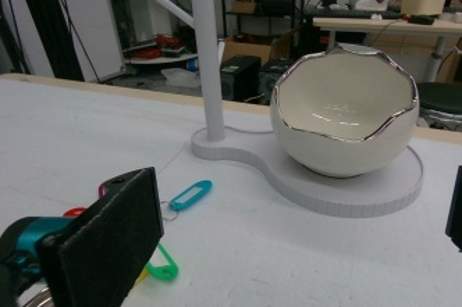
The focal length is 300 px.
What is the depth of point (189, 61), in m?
2.790
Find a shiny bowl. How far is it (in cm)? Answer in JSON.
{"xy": [345, 99], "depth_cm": 31.9}
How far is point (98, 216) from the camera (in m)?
0.062
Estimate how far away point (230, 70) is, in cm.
162.6
